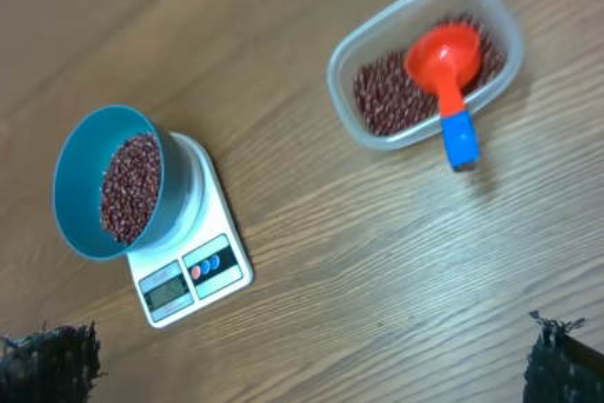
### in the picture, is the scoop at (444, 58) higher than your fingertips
Yes.

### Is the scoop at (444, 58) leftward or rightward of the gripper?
Right.

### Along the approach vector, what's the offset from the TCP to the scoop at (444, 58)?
0.327 metres.

